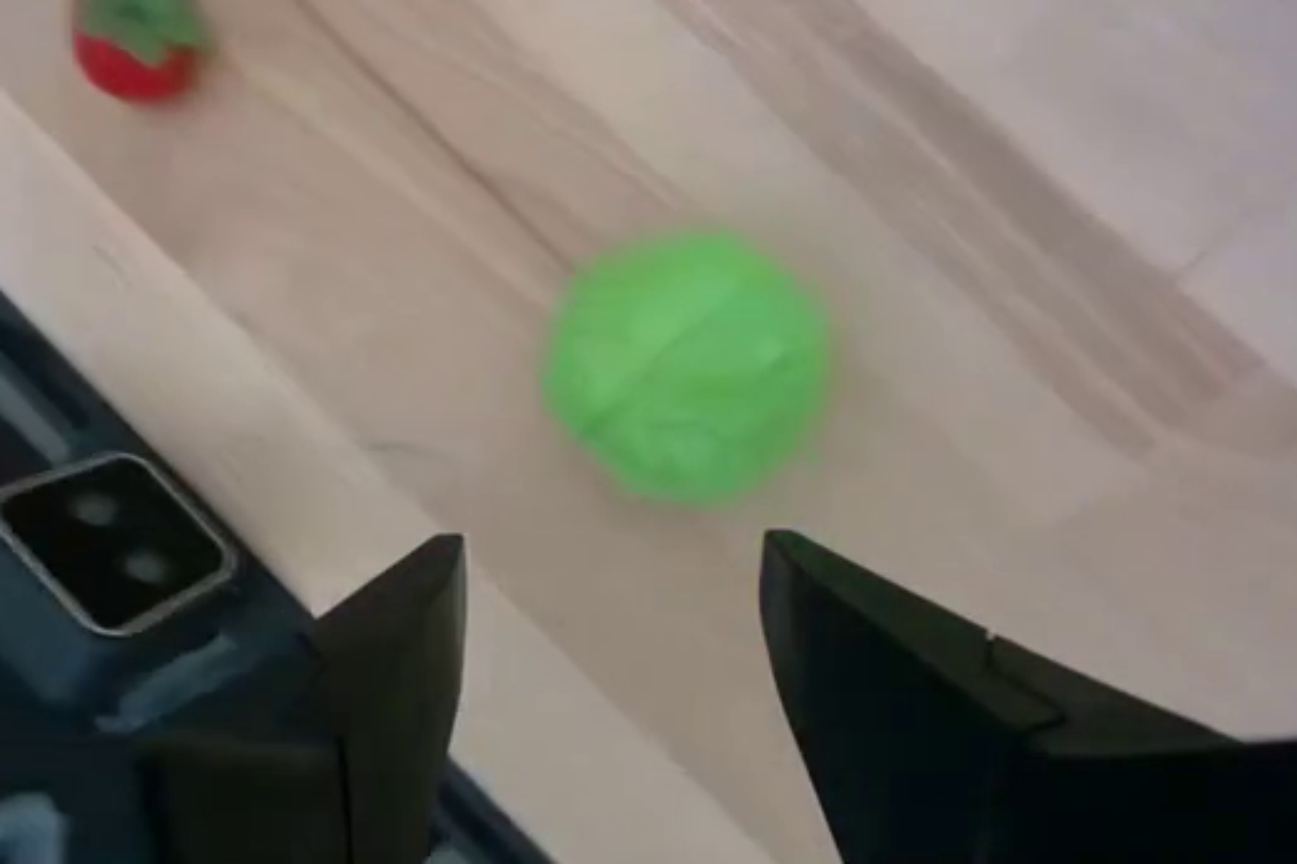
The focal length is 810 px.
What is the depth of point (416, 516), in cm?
19.5
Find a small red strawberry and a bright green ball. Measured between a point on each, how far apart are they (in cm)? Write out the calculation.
Small red strawberry: pixel (140, 36), depth: about 17.7 cm
Bright green ball: pixel (688, 364), depth: about 13.1 cm
Difference in the image plane: about 13.5 cm
Depth difference = 17.7 - 13.1 = 4.6 cm
Total distance = sqrt(difference in the image plane^2 + depth difference^2) = sqrt(13.5^2 + 4.6^2) = 14.3 cm
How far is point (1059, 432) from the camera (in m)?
0.153
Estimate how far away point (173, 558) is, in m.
0.188
